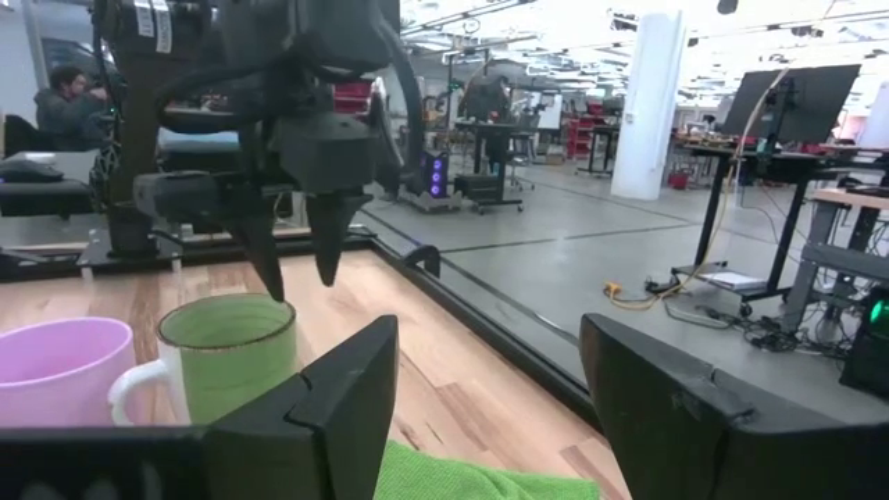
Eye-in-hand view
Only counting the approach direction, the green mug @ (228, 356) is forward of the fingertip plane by 140 millimeters.
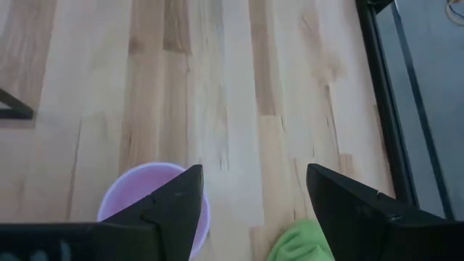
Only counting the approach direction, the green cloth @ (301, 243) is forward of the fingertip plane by 117 millimeters.
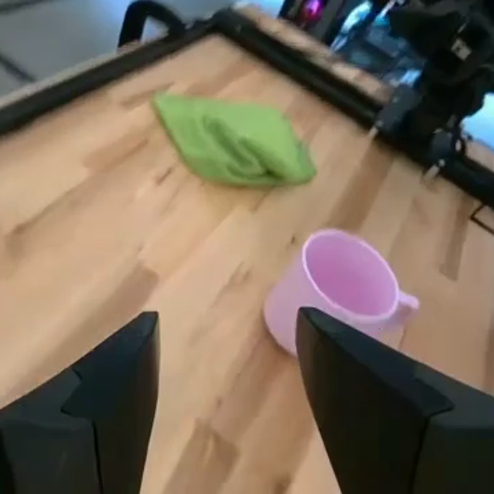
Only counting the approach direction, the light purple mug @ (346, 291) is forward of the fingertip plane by 261 millimeters.
